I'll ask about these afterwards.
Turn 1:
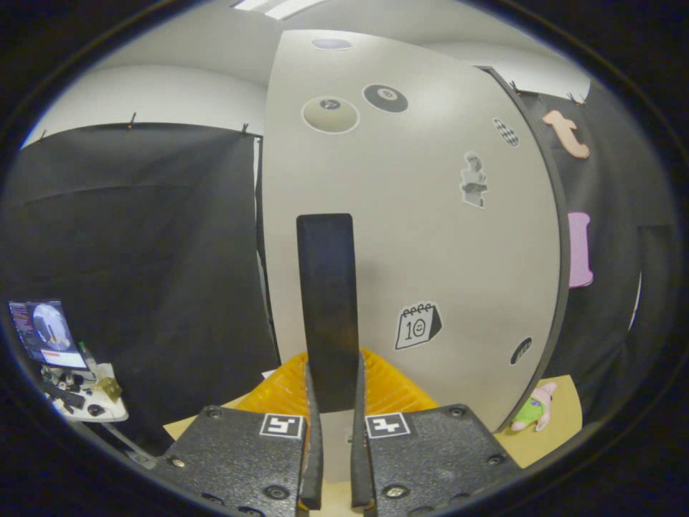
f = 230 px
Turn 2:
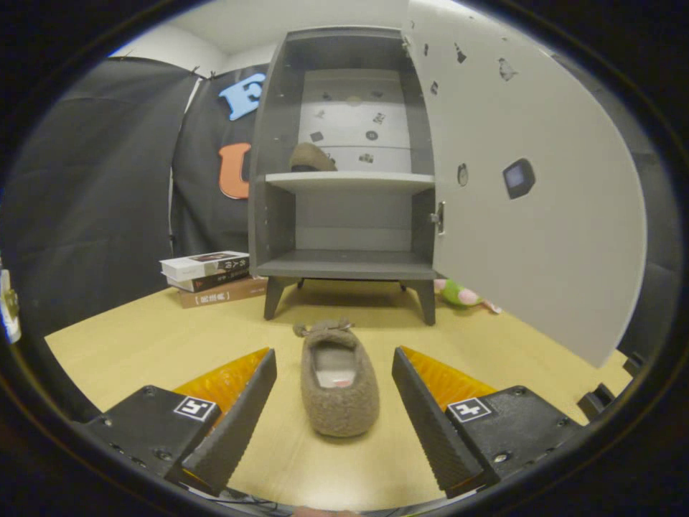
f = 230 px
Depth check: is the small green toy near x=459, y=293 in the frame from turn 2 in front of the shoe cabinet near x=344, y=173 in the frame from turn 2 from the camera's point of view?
No
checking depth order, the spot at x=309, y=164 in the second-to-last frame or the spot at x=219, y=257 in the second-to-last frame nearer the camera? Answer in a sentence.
From the camera's viewpoint, the closer of the spot at x=309, y=164 in the second-to-last frame and the spot at x=219, y=257 in the second-to-last frame is the spot at x=309, y=164 in the second-to-last frame.
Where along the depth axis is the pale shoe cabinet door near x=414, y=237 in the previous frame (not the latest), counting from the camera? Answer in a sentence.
The distance between the camera and the pale shoe cabinet door near x=414, y=237 in the previous frame (not the latest) comes out to 16.6 centimetres.
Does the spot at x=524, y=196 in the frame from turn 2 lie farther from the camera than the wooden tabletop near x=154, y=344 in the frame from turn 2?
No
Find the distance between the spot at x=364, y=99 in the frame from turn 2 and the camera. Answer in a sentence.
The spot at x=364, y=99 in the frame from turn 2 appears at a camera distance of 60.7 centimetres.
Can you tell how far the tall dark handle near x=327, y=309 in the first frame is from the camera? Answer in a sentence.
The tall dark handle near x=327, y=309 in the first frame has a depth from the camera of 12.1 centimetres.
